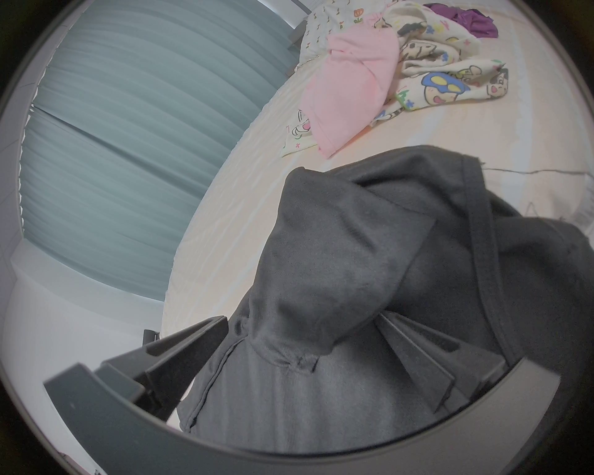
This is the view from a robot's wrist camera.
[INFO] camera-to-spot at (x=212, y=242) distance: 36.7 cm
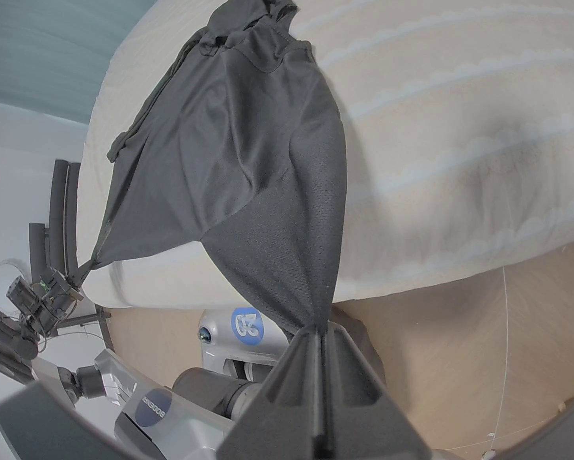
[INFO] camera-to-spot at (x=475, y=99) distance: 10.9 cm
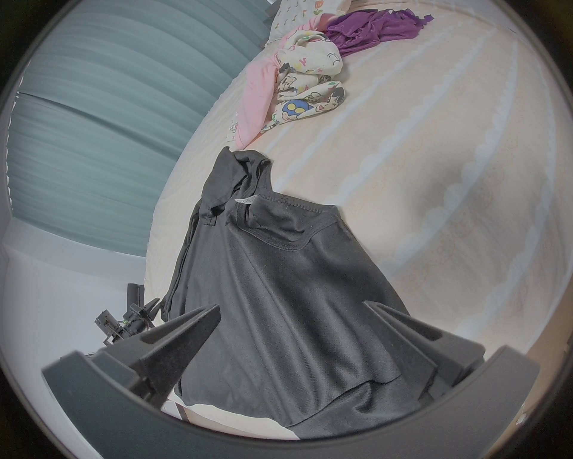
[INFO] camera-to-spot at (x=365, y=254) distance: 11.2 cm
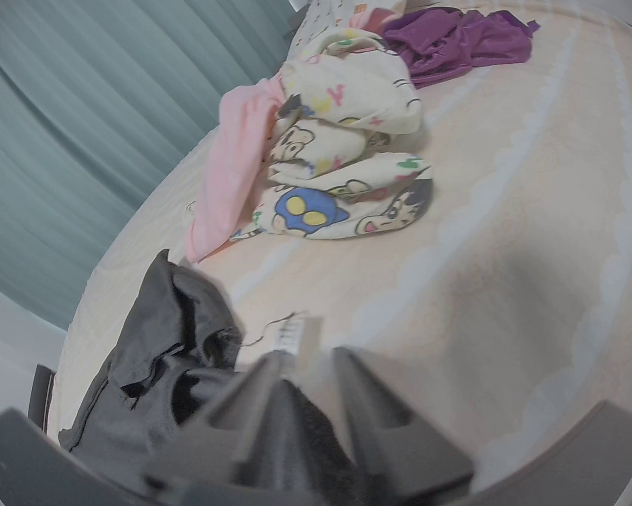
[INFO] camera-to-spot at (x=207, y=203) distance: 17.9 cm
